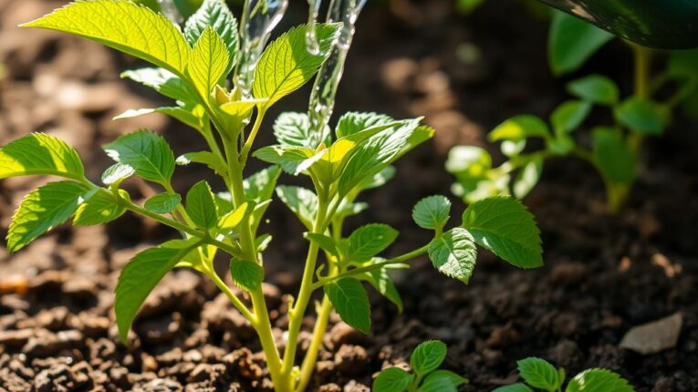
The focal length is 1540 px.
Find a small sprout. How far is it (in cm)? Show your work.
Position in the image: (239, 193)
Edges: (29, 25), (538, 263)
Span in the image = √((538 − 29)² + (263 − 25)²) = 562 px
Real span ≈ 23.5 cm
Distance = focal length × real span / span in the image = 1540 × 23.5 / 562 = 64.4 cm
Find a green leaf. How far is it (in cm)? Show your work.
Position in the image: (122, 29)
Edges: (24, 24), (190, 50)
Span in the image = √((190 − 24)² + (50 − 24)²) = 168 px
Real span ≈ 6.7 cm
Distance = focal length × real span / span in the image = 1540 × 6.7 / 168 = 61.4 cm
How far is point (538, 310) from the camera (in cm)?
76.9
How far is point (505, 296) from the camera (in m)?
0.777
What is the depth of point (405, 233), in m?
0.867
